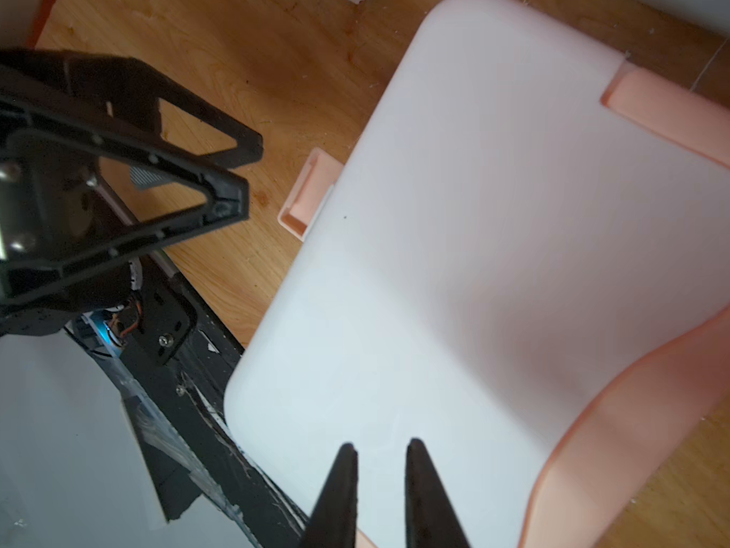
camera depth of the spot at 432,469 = 8cm
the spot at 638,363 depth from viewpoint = 11cm
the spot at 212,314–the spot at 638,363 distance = 36cm
